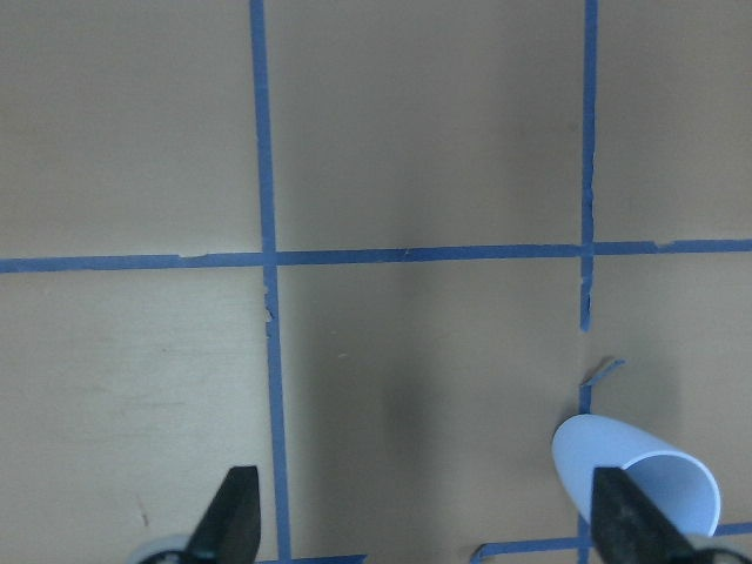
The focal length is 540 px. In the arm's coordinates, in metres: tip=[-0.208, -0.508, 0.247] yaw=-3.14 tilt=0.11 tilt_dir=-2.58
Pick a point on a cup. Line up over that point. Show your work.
Cup: pixel (677, 482)
Where the gripper would land: (367, 342)
Offset right in the image ≈ 0.202 m
Offset up in the image ≈ -0.089 m
Image right, in the arm's axes = (cos(yaw), sin(yaw)) = (cos(-3.14), sin(-3.14)) = (-1.000, -0.002)
Image up, in the arm's axes = (-sin(yaw), cos(yaw)) = (0.002, -1.000)
Move = offset right × image right + offset up × image up = 0.202 × (-1.000, -0.002) + (-0.089) × (0.002, -1.000) = (-0.202, 0.089) m
Target = tip + move = (-0.208, -0.508) + (-0.202, 0.089) = (-0.410, -0.419) m
Distance to move = √((-0.202)² + 0.089²) = 0.221 m
Lined up before moving (within 0.02 m)? 0.221 ≥ 0.02, so no
